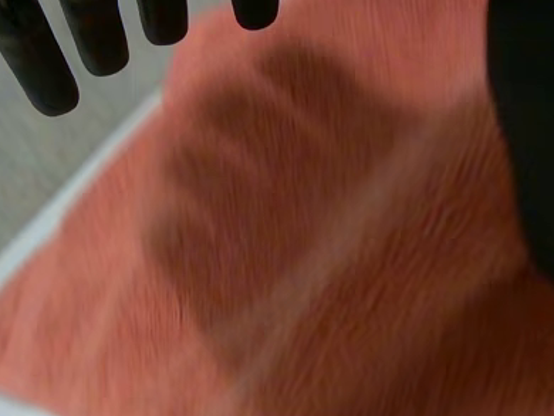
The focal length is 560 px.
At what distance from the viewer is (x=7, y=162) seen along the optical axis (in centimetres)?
52.6

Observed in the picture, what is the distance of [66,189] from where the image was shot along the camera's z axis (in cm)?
54.3

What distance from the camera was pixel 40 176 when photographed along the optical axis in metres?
0.541

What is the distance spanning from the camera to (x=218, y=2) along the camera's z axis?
0.564 metres

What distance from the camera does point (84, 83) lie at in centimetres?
53.5

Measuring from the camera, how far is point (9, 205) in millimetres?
536

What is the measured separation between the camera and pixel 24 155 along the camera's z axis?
530 mm

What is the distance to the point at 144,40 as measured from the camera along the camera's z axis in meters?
0.546

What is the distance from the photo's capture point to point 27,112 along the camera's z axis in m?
0.521
